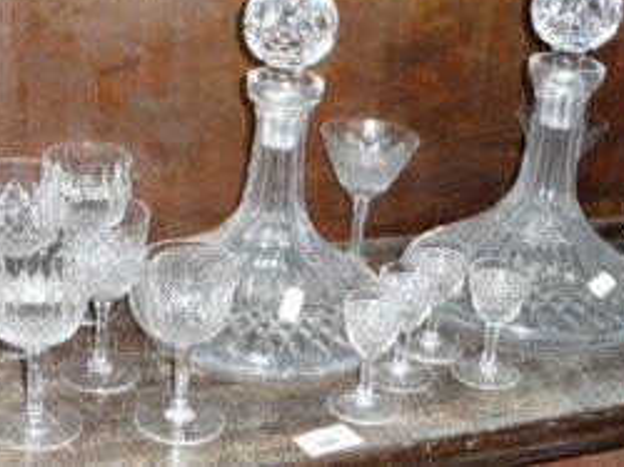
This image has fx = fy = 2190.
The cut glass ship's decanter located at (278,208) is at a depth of 150 centimeters.
